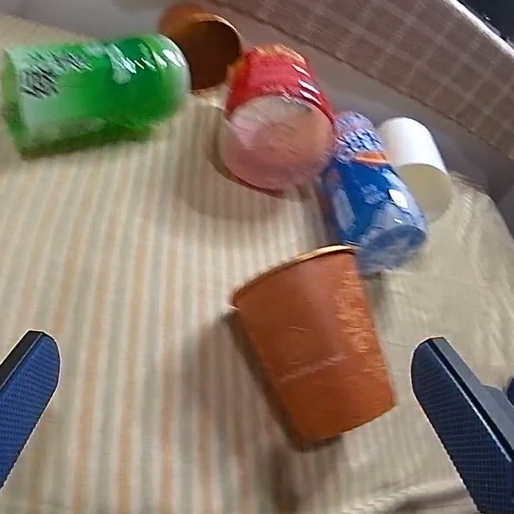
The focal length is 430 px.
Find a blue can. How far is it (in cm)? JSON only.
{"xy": [374, 215], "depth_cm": 27.9}
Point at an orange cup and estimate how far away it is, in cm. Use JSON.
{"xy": [304, 316], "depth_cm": 18.9}
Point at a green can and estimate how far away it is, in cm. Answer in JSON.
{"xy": [84, 90], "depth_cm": 23.2}
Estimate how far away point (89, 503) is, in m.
0.14
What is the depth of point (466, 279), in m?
0.38
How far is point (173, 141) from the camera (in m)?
0.31
